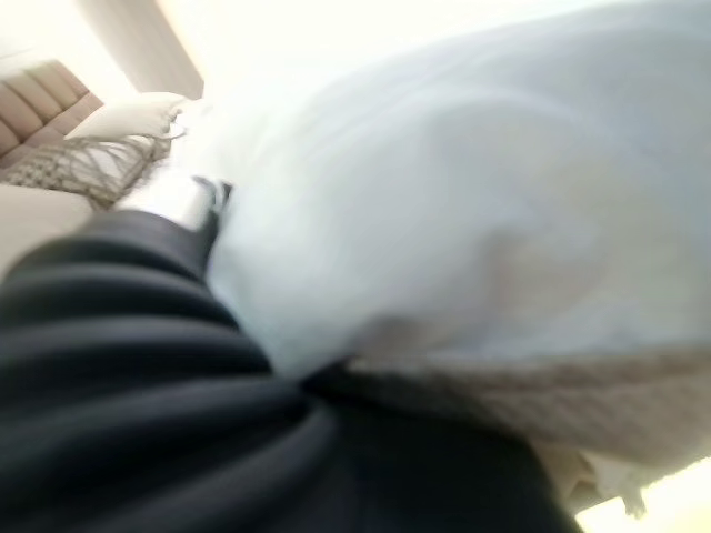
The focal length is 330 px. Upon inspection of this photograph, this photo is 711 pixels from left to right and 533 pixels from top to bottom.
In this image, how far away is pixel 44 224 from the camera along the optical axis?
2.250 feet

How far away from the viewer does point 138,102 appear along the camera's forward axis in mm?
1283

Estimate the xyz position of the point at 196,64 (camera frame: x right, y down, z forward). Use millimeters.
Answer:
(-947, -1481, 2397)

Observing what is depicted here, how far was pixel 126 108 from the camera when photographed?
3.992 feet

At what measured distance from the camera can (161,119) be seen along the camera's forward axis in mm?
1244

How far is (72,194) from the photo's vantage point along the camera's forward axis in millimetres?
791

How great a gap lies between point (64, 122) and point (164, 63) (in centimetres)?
123.4

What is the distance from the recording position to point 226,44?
91.31 inches

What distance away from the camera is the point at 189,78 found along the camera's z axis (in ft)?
7.843

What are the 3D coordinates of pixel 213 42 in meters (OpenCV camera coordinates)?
(-0.786, -1.578, 2.301)

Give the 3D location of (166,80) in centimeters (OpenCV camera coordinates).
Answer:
(-109.9, -129.2, 226.2)

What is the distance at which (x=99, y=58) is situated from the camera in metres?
1.908

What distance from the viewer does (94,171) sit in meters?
0.836

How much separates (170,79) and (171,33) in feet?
0.910
